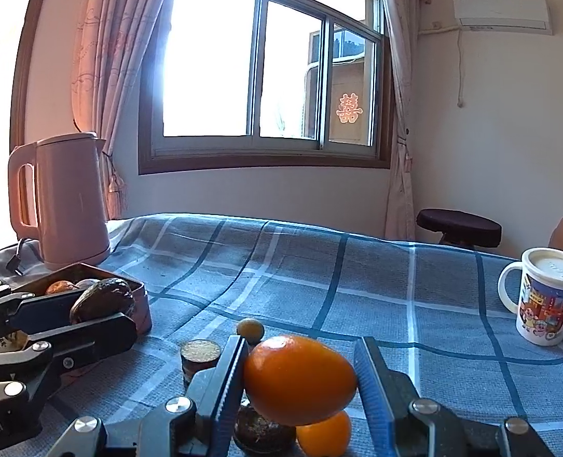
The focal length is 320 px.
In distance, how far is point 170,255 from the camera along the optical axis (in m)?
0.501

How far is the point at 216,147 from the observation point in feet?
4.887

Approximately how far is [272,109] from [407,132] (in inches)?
48.14

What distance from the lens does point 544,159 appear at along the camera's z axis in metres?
1.662

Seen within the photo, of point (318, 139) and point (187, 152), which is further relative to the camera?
point (318, 139)

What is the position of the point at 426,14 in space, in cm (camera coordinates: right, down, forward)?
(120.7, -192.3, 210.8)

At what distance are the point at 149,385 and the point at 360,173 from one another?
2127mm

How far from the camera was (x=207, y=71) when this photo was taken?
4.608 feet

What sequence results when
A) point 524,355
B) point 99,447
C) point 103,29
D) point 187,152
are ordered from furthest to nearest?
point 187,152, point 103,29, point 524,355, point 99,447

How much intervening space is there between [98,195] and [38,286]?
235 mm

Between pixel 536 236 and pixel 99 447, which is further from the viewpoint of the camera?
pixel 536 236

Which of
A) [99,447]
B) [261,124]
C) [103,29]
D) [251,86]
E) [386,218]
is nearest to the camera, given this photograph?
[99,447]

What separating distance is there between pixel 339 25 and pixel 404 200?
140.6 cm

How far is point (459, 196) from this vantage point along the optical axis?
7.276 ft

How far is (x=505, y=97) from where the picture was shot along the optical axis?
5.931 feet

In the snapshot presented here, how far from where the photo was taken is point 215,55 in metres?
1.400

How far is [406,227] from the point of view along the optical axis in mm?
2390

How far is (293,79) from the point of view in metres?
1.765

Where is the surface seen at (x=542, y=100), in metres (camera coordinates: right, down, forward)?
(1.840, -0.998, 1.582)

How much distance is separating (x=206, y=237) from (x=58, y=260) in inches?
10.76

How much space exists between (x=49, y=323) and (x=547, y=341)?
1.536 ft

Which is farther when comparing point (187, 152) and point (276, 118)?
point (276, 118)

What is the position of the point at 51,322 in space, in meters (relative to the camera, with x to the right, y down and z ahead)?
(-0.123, 0.045, 0.131)
